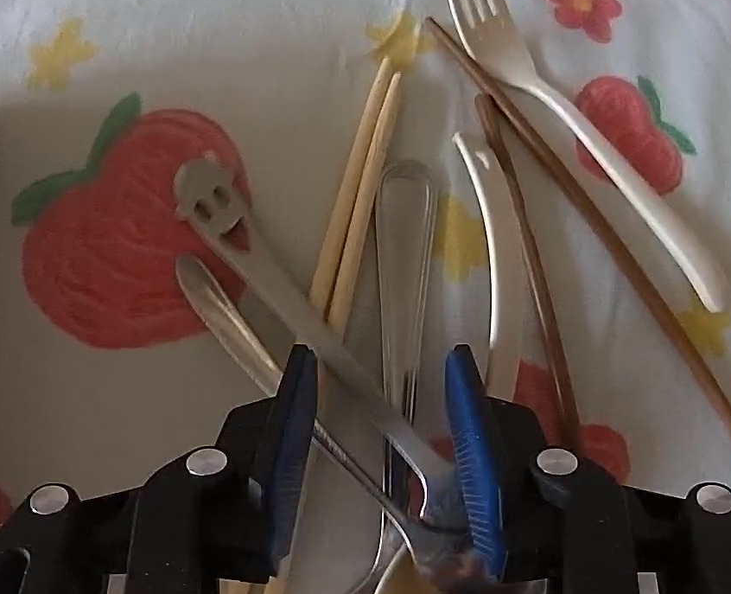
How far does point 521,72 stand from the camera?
6.54 inches

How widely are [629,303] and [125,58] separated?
18.9cm

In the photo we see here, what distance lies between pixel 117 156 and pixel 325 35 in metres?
0.081

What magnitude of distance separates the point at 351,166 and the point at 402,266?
34 mm

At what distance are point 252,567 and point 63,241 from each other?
12.1 cm

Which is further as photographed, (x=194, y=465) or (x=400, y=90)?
(x=400, y=90)

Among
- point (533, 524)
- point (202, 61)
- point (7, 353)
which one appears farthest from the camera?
point (202, 61)

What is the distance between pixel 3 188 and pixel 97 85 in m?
0.049

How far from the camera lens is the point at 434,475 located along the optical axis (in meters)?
0.131

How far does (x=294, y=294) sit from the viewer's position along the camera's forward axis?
14.7 centimetres

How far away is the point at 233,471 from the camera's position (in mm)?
80

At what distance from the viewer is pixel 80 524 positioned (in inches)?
2.72

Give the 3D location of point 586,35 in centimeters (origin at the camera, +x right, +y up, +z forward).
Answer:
(8.6, 9.9, 17.4)

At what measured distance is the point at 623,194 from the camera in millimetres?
162

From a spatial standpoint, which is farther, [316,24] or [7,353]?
[316,24]

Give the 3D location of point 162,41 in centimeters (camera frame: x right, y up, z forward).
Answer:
(-7.3, 8.7, 16.1)

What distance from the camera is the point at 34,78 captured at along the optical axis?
155 millimetres

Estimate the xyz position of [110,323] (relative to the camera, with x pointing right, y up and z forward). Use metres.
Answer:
(-0.074, -0.009, 0.142)

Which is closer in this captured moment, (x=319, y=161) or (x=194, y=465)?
(x=194, y=465)

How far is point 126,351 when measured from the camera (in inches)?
5.57

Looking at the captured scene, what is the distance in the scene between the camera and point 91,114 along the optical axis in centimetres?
15.4

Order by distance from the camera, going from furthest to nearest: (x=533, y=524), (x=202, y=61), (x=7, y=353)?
1. (x=202, y=61)
2. (x=7, y=353)
3. (x=533, y=524)

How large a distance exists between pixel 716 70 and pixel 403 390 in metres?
0.189
